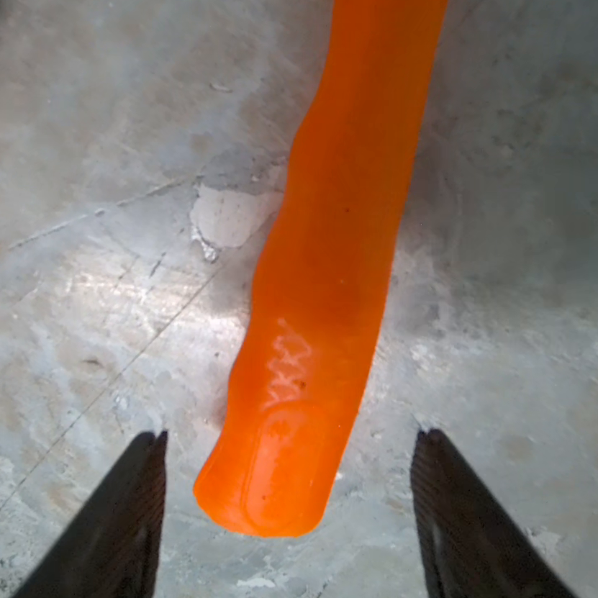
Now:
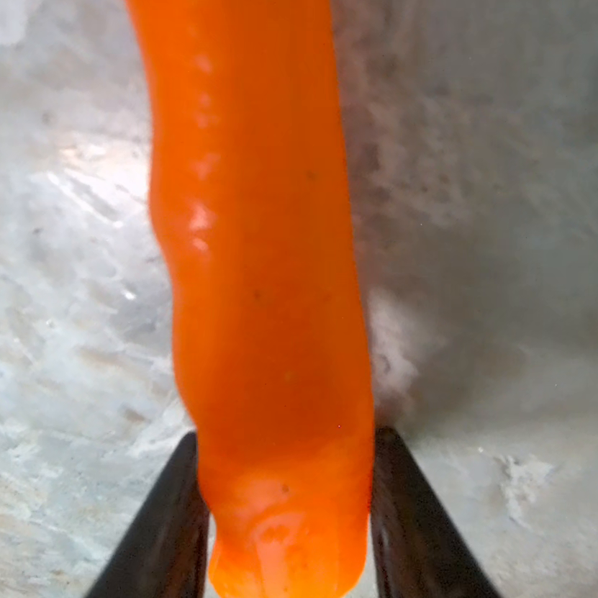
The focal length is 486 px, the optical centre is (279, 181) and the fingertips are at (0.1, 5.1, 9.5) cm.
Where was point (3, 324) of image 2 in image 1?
[169, 422]
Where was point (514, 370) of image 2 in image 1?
[525, 454]
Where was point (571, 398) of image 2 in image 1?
[566, 476]
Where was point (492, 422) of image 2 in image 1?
[514, 496]
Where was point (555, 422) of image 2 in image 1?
[556, 497]
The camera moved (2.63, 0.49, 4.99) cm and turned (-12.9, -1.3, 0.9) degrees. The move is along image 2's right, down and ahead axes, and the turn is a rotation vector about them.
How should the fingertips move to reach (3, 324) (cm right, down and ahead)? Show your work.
In image 1: (169, 422)
Lens distortion: small
Corrected for the turn = (169, 422) rotated by (12.9, 1.3, -0.9) degrees = (191, 298)
Shift in x = 191 - 3 = 188 px
Pixels from centre = 191 - 279 = -88 px
Depth = (focal length · move right - pixels from centre · move ahead) / shift = (486 · 2.63 - (-88) · 4.99) / 188 = (1278.18 - (-439.12)) / 188 = 1717.3 / 188 = 9.1 cm
Right of the camera ≈ -5.2 cm
Down from the camera ≈ 2.5 cm
From the fingertips = (right, down, depth) - fingertips = (-5.2, 2.5, 9.1) - (0.1, 5.1, 9.5) = (-5.3, -2.6, -0.4) cm
Would closing now pinch that exact spot? no
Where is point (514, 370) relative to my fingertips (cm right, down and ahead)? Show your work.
In image 1: (525, 454)
Lens distortion: small, but non-square pixels can throw off triangulation
Estimated depth ≈ 7.9 cm
Right of the camera ≈ 3.8 cm
Down from the camera ≈ 2.9 cm
From the fingertips = (right, down, depth) - fingertips = (3.8, 2.9, 7.9) - (0.1, 5.1, 9.5) = (3.7, -2.2, -1.6) cm
Would closing now pinch that exact spot? no
